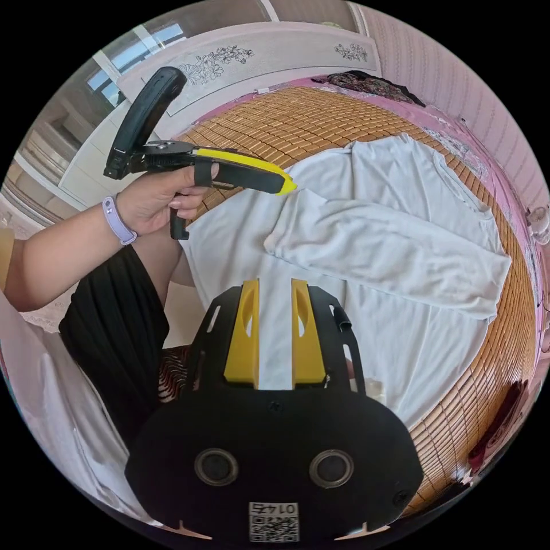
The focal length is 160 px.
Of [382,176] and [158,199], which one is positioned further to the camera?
[382,176]

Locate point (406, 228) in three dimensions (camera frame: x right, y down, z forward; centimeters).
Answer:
(21.6, -8.2, 20.0)

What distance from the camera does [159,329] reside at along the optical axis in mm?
259

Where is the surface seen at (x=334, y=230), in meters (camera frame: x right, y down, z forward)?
(0.091, -0.072, 0.223)

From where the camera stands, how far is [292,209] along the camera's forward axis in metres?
0.246

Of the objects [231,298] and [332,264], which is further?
[332,264]

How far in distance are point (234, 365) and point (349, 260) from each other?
20.1 cm

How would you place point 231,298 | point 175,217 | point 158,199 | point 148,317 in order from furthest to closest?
1. point 148,317
2. point 175,217
3. point 158,199
4. point 231,298

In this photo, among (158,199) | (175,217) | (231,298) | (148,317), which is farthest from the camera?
(148,317)

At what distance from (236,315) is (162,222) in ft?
0.596

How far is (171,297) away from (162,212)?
0.953 m

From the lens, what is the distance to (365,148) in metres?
0.246

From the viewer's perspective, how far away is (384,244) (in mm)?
202

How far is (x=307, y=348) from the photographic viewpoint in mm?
69

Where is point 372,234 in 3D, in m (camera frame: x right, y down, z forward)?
(0.149, -0.067, 0.209)

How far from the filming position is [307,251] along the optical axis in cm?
22.4

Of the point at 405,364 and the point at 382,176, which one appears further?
the point at 382,176

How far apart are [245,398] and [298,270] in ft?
0.619

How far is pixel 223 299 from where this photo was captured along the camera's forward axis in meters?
0.096

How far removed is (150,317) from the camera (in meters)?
0.236

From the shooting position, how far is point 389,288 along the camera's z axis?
18.6cm

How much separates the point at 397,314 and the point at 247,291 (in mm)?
202

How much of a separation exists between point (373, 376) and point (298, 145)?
465 millimetres
